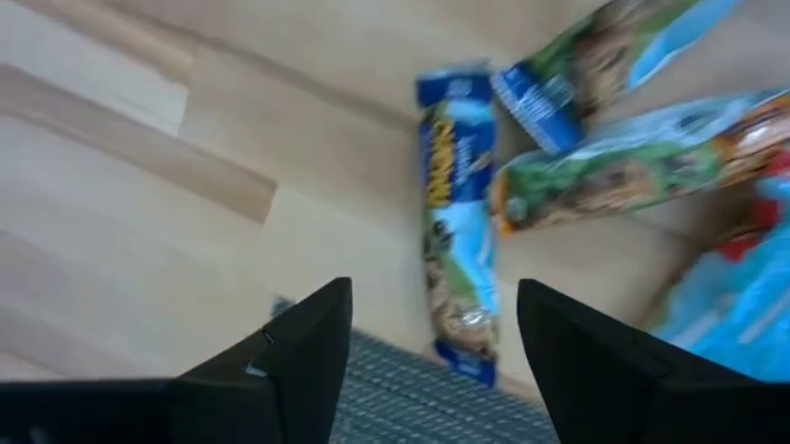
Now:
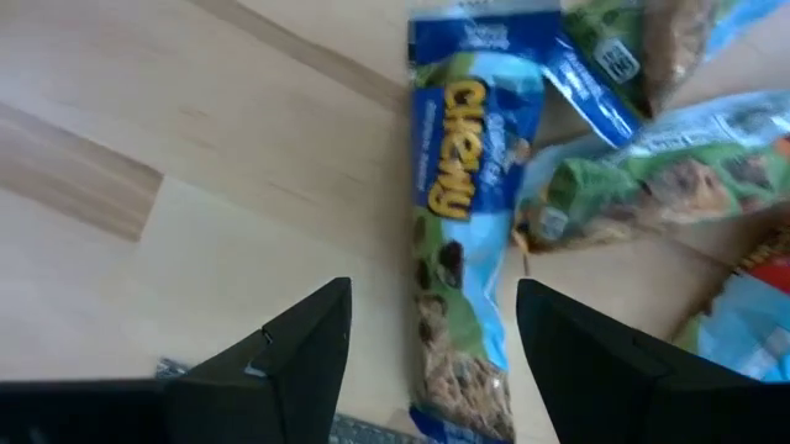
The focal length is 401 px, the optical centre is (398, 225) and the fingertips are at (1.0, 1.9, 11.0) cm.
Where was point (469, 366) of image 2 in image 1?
[465, 309]
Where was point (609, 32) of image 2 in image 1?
[551, 72]
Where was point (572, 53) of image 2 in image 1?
[528, 88]
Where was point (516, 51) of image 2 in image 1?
[474, 97]
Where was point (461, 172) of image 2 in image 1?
[443, 176]
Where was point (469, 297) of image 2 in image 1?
[458, 260]
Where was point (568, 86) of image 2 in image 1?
[523, 112]
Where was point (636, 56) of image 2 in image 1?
[569, 87]
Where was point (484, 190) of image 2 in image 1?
[456, 188]
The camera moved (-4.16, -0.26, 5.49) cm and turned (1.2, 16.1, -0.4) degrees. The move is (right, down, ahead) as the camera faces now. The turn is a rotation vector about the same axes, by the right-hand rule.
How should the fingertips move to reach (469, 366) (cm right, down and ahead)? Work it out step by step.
Match in image 1: (465, 309)
Lens distortion: small
Without the rotation = (465, 309) rotated by (-1.2, -16.1, 0.4) degrees = (351, 317)
Parallax in x = 351 - 469 = -118 px
Pixels from centre = 351 - 398 = -47 px
Depth = (focal length × move right - pixels from centre × move ahead) / parallax = (401 × (-4.16) - (-47) × 5.49) / (-118) = (-1668.16 - (-258.03)) / (-118) = -1410.13 / (-118) = 12.0 cm
Right of the camera = (x - centre x) × depth / focal length = (469 - 398) × 12.0 / 401 = 2.1 cm
Down from the camera = (y - centre y) × depth / focal length = (366 - 225) × 12.0 / 401 = 4.2 cm
From the fingertips = (right, down, depth) - fingertips = (2.1, 4.2, 12.0) - (1.0, 1.9, 11.0) = (1.1, 2.3, 1.0) cm
Would the fingertips close on that exact spot? no
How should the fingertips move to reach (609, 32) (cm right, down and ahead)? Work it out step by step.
Match in image 1: (551, 72)
Lens distortion: small
Without the rotation = (551, 72) rotated by (-1.2, -16.1, 0.4) degrees = (432, 91)
Parallax in x = 432 - 609 = -177 px
Pixels from centre = 432 - 398 = 34 px
Depth = (focal length × move right - pixels from centre × move ahead) / parallax = (401 × (-4.16) - 34 × 5.49) / (-177) = (-1668.16 - 186.66) / (-177) = -1854.82 / (-177) = 10.5 cm
Right of the camera = (x - centre x) × depth / focal length = (609 - 398) × 10.5 / 401 = 5.5 cm
Down from the camera = (y - centre y) × depth / focal length = (32 - 225) × 10.5 / 401 = -5.1 cm
From the fingertips = (right, down, depth) - fingertips = (5.5, -5.1, 10.5) - (1.0, 1.9, 11.0) = (4.5, -7.0, -0.5) cm
Would the fingertips close on that exact spot? no
